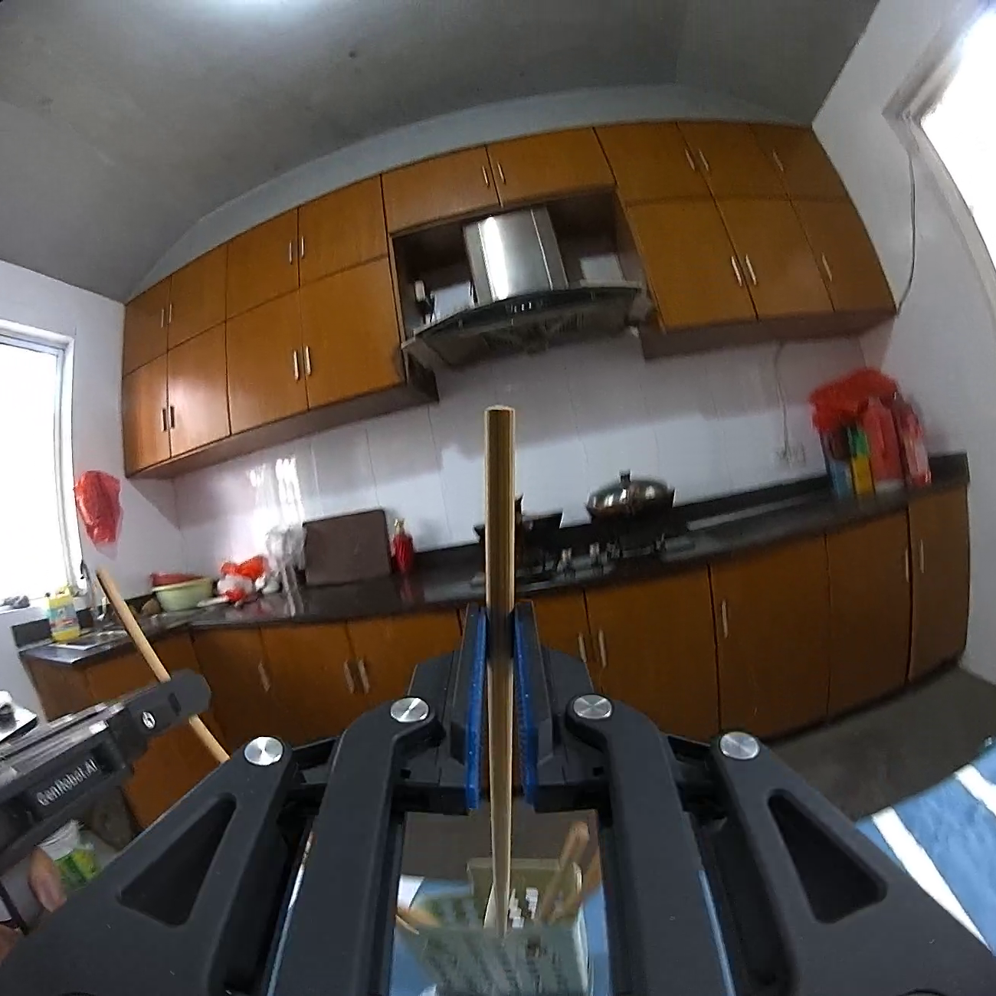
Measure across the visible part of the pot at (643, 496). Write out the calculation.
Real size ≈ 27.8 cm
Edges: (589, 497), (673, 489)
Size in pixels = √((673 − 589)² + (497 − 489)²) = 84 px
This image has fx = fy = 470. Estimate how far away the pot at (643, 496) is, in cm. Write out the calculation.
Depth = focal length × real size / size in pixels = 470 × 27.8 / 84 = 155.5 cm
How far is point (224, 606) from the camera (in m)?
1.731
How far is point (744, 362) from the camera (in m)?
1.734
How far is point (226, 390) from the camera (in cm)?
168.1
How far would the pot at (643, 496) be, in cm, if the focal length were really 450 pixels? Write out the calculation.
Depth = focal length × real size / size in pixels = 450 × 27.8 / 84 = 148.9 cm
